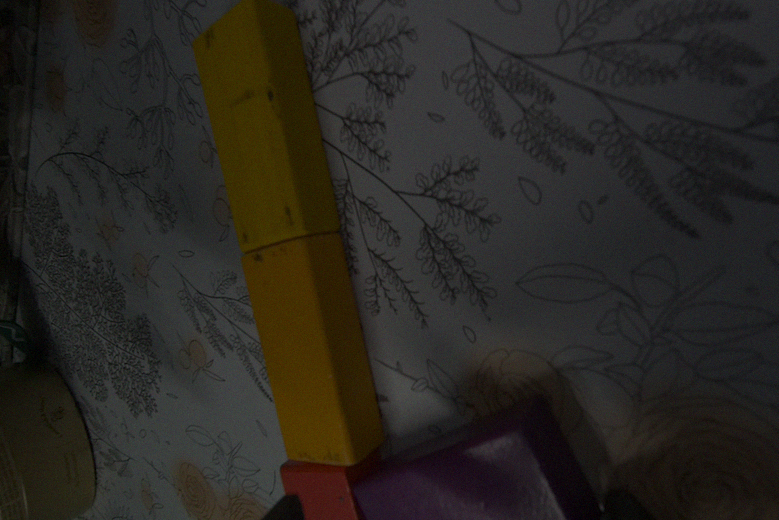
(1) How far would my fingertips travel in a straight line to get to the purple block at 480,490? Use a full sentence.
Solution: From the end effector fingertips to the purple block at 480,490 it is 0.3 inches.
